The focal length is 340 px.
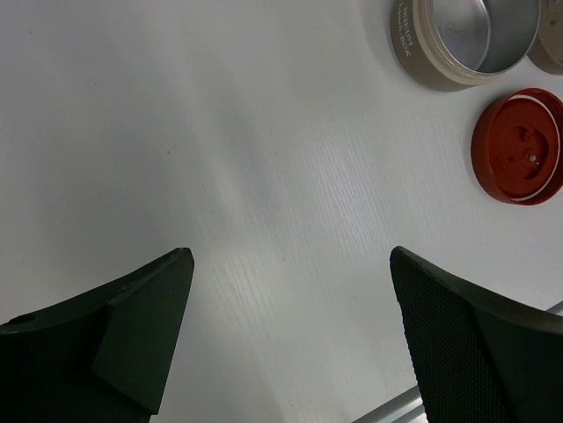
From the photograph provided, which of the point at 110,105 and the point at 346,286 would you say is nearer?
the point at 110,105

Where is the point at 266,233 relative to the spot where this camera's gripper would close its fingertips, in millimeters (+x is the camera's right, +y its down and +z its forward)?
(-17, 0, 145)

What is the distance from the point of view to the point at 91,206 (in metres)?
0.257

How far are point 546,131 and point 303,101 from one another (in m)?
0.269

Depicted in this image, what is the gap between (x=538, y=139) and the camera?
360mm

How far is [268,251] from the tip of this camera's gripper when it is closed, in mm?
149

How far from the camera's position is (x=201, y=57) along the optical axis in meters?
0.268

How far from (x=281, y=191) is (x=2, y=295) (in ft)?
0.725

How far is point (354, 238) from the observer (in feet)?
1.040

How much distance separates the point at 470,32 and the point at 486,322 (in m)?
0.345

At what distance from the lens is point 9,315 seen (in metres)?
0.248

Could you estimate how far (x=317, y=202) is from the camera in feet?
0.998

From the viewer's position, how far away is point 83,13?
245 mm

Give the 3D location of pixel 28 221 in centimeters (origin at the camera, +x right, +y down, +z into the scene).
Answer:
(-18.7, 0.7, 24.6)

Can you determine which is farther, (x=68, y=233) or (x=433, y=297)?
(x=68, y=233)

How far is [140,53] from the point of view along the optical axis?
0.842ft

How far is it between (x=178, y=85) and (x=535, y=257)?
0.408 m

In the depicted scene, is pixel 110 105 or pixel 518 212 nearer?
pixel 110 105

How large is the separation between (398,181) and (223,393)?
24.8 centimetres

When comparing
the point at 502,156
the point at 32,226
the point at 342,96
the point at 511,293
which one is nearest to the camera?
the point at 32,226

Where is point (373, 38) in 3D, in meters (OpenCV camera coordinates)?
(0.078, -0.155, 0.305)

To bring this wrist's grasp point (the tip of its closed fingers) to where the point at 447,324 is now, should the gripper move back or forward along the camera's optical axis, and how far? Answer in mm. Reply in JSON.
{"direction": "back", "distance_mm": 55}

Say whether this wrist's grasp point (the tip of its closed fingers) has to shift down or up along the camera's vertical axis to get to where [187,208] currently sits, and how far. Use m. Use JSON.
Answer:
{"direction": "up", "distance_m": 0.022}

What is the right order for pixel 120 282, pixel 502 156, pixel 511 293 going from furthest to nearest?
pixel 511 293 > pixel 502 156 > pixel 120 282

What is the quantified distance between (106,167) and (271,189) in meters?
0.128

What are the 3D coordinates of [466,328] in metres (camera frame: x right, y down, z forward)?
(0.045, 0.029, 0.084)

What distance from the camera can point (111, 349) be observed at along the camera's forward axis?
0.085m
